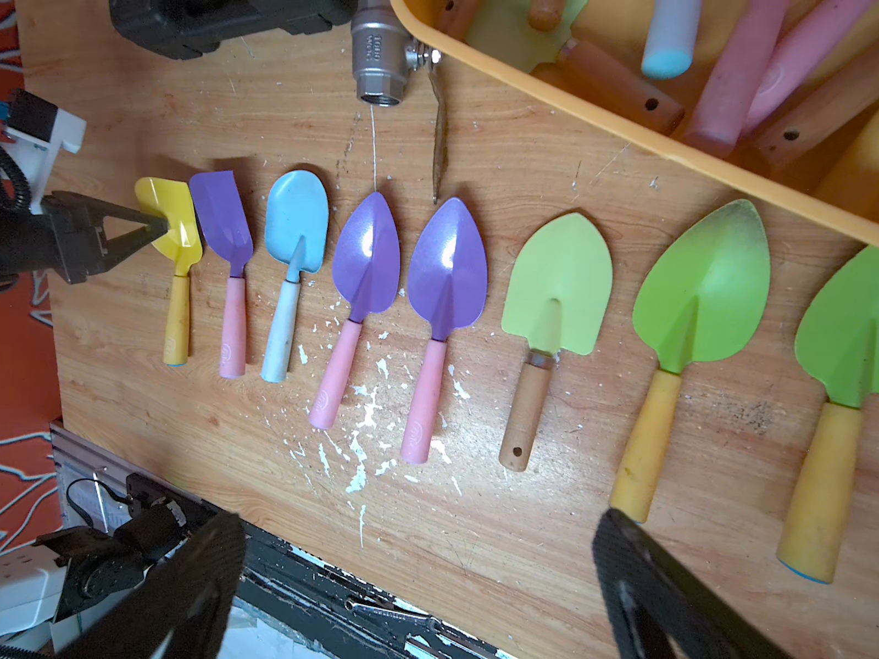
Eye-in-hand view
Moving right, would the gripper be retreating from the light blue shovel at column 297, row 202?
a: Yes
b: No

a: Yes

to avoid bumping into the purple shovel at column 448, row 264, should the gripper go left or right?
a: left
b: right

a: left

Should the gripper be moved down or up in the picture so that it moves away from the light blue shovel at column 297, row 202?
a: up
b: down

b: down

